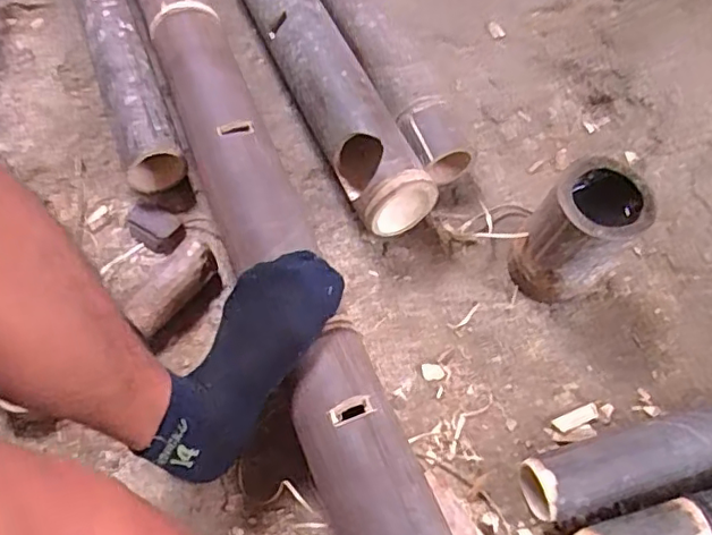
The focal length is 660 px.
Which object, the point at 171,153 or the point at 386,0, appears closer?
the point at 171,153

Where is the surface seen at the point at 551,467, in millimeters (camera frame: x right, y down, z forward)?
(173, 177, 580)

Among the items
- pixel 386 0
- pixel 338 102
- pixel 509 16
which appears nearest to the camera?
pixel 338 102

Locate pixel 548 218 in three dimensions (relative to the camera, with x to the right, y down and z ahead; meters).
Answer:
(0.187, -0.048, 0.638)

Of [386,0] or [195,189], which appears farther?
[386,0]

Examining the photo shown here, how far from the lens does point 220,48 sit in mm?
781

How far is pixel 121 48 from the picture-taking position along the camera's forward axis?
2.651 feet

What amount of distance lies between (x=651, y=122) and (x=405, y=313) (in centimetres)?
43.9

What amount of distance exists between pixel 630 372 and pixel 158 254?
20.41 inches

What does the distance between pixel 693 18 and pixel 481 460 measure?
73.9 cm

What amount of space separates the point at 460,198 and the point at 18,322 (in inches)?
21.19

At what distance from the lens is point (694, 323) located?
2.340 feet

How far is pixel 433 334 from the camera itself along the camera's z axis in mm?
695

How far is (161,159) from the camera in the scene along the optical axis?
2.384ft

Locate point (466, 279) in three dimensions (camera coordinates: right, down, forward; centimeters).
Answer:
(12.3, 1.3, 72.9)

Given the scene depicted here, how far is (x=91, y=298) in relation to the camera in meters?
0.410

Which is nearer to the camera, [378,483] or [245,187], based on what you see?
[378,483]

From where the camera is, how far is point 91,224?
73.9 cm

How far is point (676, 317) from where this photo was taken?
0.717 metres

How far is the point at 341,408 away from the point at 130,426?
166 millimetres

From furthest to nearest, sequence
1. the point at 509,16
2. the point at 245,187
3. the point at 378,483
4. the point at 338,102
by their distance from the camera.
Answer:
1. the point at 509,16
2. the point at 338,102
3. the point at 245,187
4. the point at 378,483

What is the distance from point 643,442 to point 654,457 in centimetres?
1.6

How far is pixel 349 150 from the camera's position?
0.721 metres
